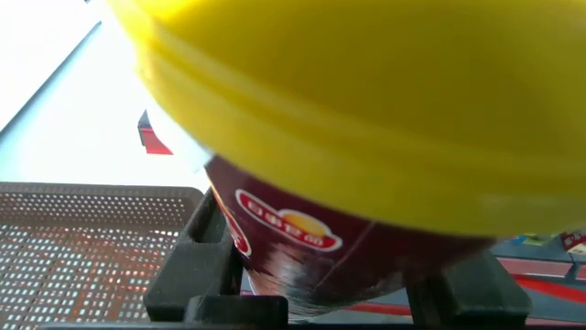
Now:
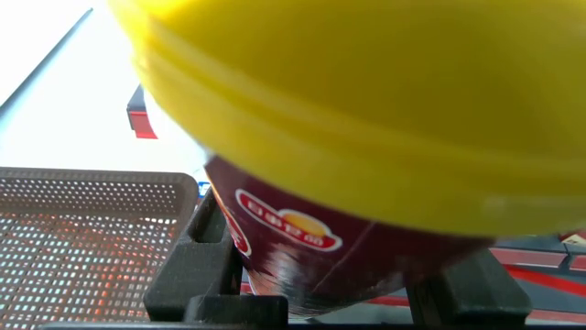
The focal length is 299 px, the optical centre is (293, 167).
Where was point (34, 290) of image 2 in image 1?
[49, 301]
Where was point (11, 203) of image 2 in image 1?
[26, 216]
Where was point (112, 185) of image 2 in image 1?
[123, 199]
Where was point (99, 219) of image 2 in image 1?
[110, 232]
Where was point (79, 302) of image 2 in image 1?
[92, 313]
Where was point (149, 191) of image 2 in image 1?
[159, 204]
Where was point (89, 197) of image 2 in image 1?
[101, 211]
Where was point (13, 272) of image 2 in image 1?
[28, 284]
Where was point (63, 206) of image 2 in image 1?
[76, 219]
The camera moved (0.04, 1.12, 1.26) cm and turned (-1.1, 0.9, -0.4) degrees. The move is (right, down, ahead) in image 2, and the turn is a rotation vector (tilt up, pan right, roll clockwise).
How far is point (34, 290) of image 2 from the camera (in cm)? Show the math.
In image 1: (49, 301)
Lens distortion: small
With the camera's turn undone = (49, 301) rotated by (1.1, -0.9, 0.4) degrees = (42, 294)
Parallax in x = 42 - 34 = 8 px, too small to triangulate
Depth by eye ~ 40.6 cm
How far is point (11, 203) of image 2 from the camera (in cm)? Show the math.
In image 1: (26, 216)
Lens distortion: small
With the camera's turn undone = (26, 216) rotated by (1.1, -0.9, 0.4) degrees = (18, 209)
Parallax in x = 18 - 11 = 7 px, too small to triangulate
Depth by eye ~ 44.1 cm
